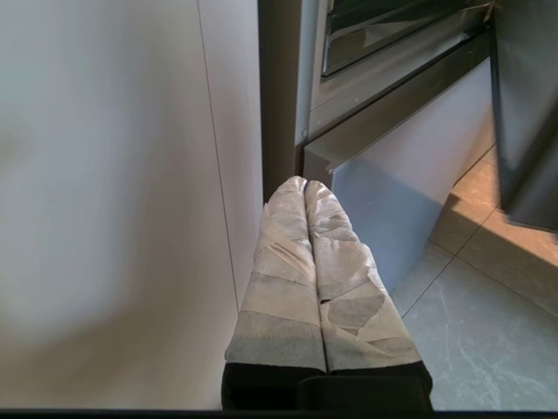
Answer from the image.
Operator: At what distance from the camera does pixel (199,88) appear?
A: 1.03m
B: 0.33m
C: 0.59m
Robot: B: 0.33m
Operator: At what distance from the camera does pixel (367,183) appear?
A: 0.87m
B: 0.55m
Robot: B: 0.55m
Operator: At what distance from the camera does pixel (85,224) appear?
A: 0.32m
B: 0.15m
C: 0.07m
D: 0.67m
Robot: A: 0.32m
